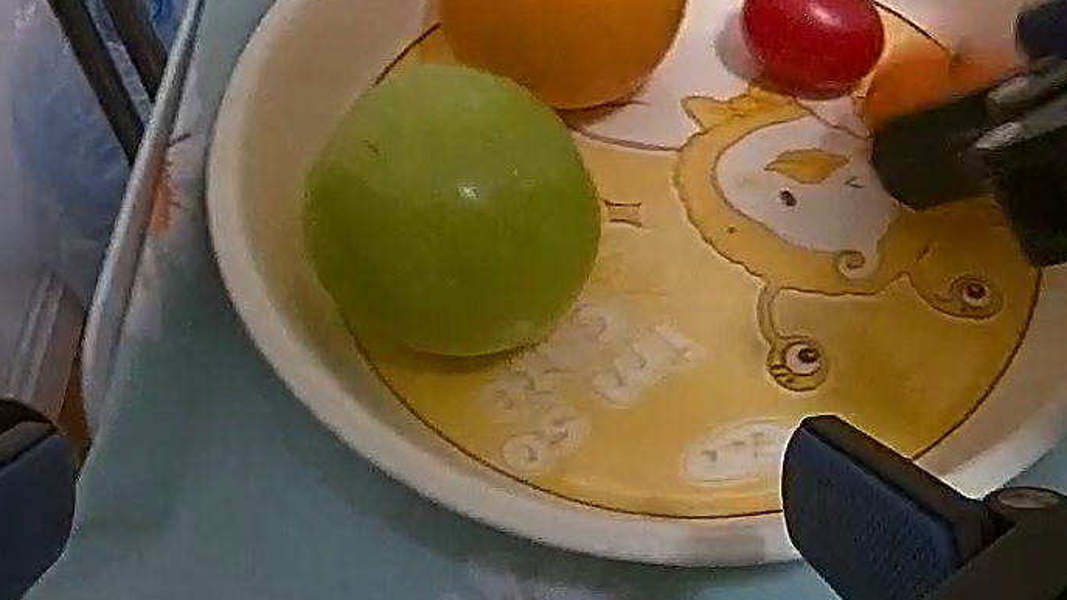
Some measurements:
Operator: Looking at a see-through print of this image from behind, is the red tomato at pixel (811,22) to the left or right of the green apple at pixel (451,207)?
[A] right
[B] left
Robot: B
Operator: From the camera's view, the space between the green apple at pixel (451,207) and the red tomato at pixel (811,22) lies on which side of the green apple at pixel (451,207), left or right?
[A] right
[B] left
Robot: A
